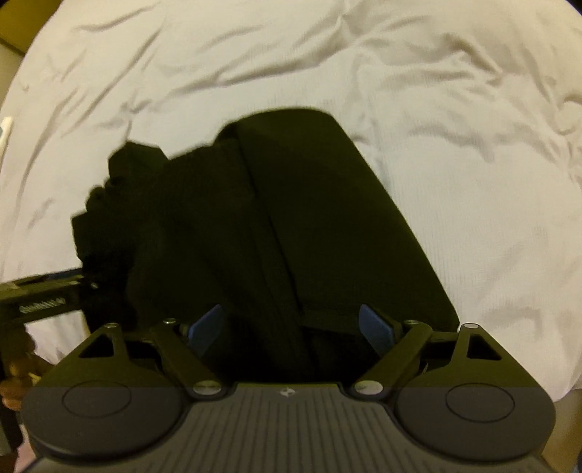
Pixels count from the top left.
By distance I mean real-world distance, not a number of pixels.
What's the straight distance from the spot at <273, 263> over to the spot at <91, 91>? 0.511 metres.
Depth to the spot at <386, 77>, please. 0.240 metres.
Please estimate how far the spot at <464, 309> lies from the spot at <386, 77>. 0.246 metres.
